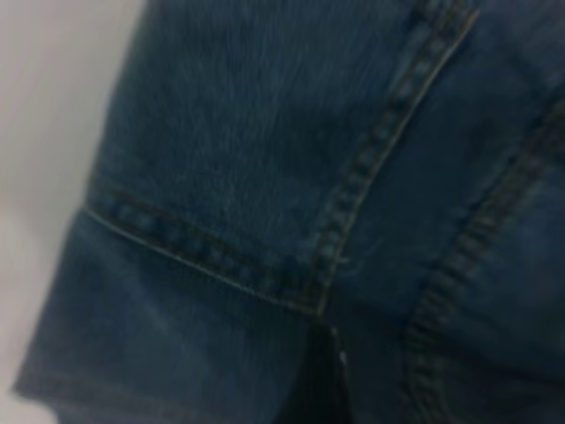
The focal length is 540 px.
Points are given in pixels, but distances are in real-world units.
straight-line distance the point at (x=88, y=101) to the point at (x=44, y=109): 2 cm
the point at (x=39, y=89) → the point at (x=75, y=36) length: 3 cm
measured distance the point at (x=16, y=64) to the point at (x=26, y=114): 2 cm
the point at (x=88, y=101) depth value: 23 cm
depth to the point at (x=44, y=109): 23 cm
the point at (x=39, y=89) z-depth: 23 cm
